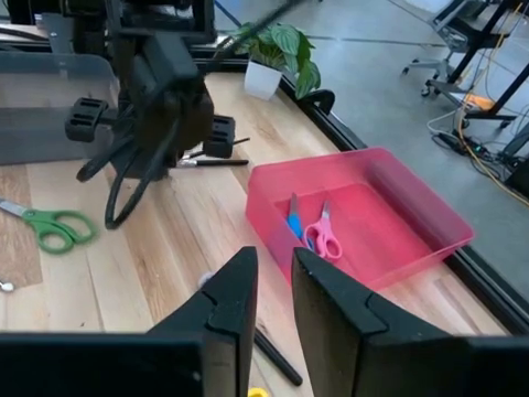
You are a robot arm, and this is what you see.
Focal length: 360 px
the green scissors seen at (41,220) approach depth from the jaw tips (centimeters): 26.1
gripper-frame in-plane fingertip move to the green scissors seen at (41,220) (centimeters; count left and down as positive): [23.0, 10.1]
